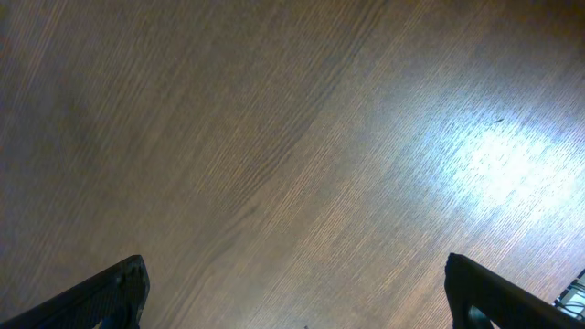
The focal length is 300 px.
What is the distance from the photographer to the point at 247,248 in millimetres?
349

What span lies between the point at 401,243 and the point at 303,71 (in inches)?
8.91

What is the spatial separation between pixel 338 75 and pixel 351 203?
142mm

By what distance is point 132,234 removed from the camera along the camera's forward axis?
0.346m

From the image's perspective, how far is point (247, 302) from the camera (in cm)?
36.4

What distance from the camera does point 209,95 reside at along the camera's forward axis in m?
0.315

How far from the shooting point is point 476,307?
2.96 inches

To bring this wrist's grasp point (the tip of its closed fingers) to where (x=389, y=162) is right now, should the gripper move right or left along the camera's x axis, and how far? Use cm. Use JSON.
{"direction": "right", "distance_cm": 11.1}

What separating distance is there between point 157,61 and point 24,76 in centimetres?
14.4

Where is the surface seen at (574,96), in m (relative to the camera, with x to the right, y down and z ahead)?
(0.304, -0.072, 0.314)

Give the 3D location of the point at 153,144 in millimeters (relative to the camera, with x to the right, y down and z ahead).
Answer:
(-150, -20, 325)

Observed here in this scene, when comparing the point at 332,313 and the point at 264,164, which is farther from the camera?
the point at 332,313

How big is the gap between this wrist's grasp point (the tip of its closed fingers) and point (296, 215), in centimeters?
24.8

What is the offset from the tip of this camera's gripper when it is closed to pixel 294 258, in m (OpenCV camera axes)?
(0.006, 0.078, 0.257)

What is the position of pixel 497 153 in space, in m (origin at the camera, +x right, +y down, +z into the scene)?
(0.231, -0.011, 0.326)

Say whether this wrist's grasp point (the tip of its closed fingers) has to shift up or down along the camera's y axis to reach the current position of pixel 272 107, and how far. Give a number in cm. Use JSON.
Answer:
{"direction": "up", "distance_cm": 9.5}

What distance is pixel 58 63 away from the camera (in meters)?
0.308

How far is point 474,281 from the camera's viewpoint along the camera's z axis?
0.250 feet

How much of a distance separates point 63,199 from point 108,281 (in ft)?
1.093

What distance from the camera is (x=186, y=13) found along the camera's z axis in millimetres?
299

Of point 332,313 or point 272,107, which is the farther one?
point 332,313

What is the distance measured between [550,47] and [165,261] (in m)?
0.484

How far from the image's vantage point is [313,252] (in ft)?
1.150

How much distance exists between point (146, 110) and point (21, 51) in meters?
0.139
